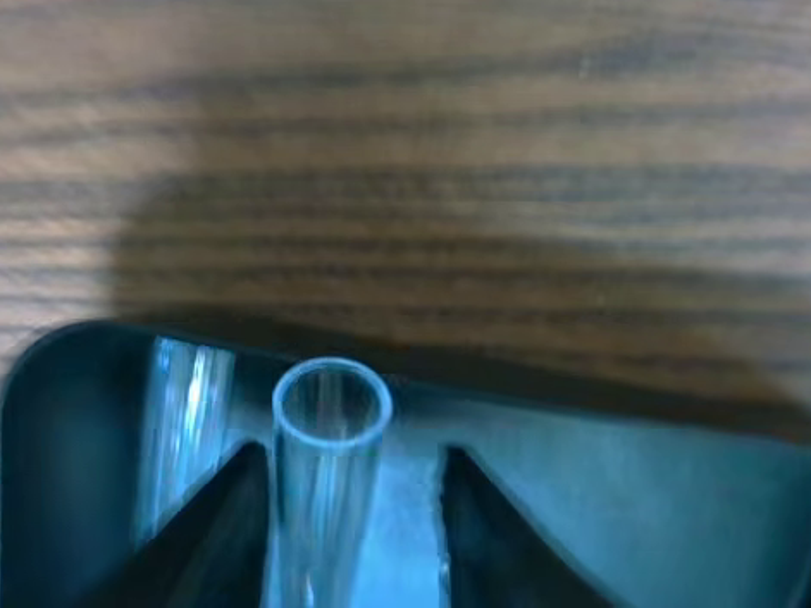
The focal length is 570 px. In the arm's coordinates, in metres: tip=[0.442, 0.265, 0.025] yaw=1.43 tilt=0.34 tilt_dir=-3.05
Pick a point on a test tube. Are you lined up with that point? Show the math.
Test tube: at (331, 417)
Spot straight below the gripper: (367, 407)
Offset right in the image ≈ -0.009 m
Offset up in the image ≈ -0.003 m
Image right, in the arm's axes = (cos(yaw), sin(yaw)) = (cos(1.43), sin(1.43)) = (0.140, 0.990)
Image up, in the arm's axes = (-sin(yaw), cos(yaw)) = (-0.990, 0.140)
Move = offset right · image right + offset up · image up = -0.009 · (0.140, 0.990) + (-0.003) · (-0.990, 0.140) = (0.002, -0.009) m
Target = tip + move = (0.442, 0.265) + (0.002, -0.009) = (0.444, 0.256) m
Length of the move = √(0.002² + (-0.009)²) = 0.009 m
Lined up (within 0.02 m)? 0.009 < 0.02, so yes
